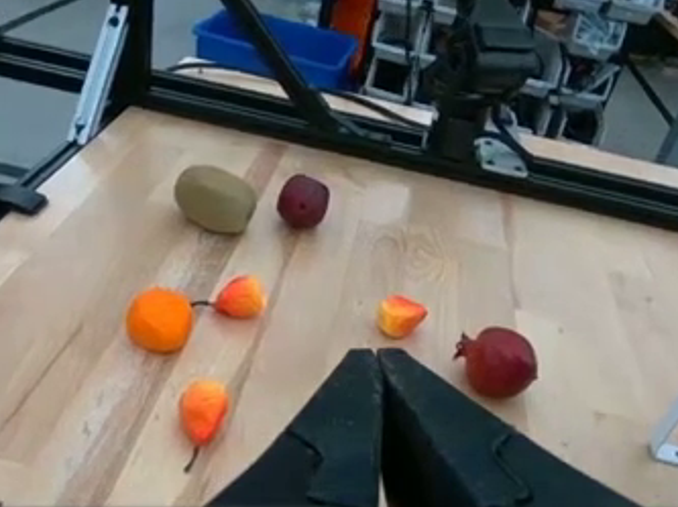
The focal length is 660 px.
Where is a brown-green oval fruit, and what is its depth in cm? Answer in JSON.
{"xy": [212, 194], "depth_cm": 54.2}
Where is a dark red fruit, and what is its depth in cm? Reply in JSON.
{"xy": [302, 198], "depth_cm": 56.5}
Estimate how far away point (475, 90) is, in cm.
65.7
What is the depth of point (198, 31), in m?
2.410
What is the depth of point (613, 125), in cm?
328.3
